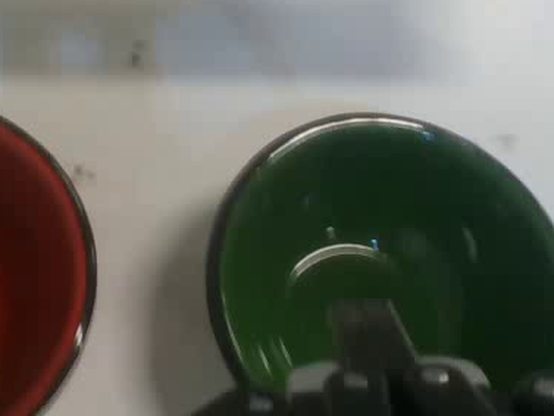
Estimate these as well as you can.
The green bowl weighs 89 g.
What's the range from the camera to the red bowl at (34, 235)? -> roughly 355 millimetres
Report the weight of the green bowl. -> 89 g
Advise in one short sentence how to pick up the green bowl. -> Grip it gently by its rim and keep it level as you lift.
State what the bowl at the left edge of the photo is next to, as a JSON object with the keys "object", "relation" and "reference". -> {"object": "red bowl", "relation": "next to", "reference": "green bowl"}
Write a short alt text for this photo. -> Two glossy, dark-rimmed bowls seen from above
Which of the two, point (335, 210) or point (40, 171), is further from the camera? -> point (335, 210)
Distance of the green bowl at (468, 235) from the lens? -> roughly 392 millimetres
